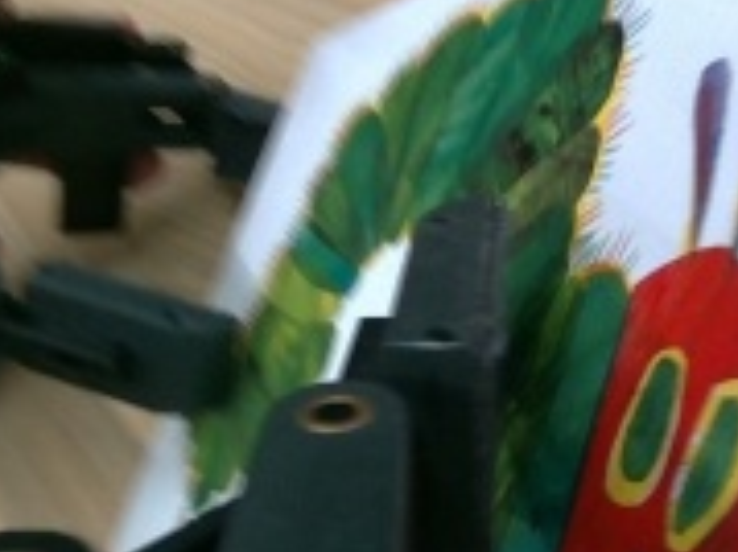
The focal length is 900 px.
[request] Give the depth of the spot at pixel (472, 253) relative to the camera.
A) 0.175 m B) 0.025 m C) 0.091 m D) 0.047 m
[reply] C)
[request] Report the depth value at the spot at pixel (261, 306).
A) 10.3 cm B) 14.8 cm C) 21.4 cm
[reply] C)
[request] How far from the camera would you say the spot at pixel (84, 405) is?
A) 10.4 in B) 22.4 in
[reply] A)
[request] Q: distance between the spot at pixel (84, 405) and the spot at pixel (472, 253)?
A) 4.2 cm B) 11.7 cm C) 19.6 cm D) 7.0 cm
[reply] C)
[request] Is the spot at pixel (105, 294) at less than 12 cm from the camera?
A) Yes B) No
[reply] B)
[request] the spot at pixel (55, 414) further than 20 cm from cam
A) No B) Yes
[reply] B)
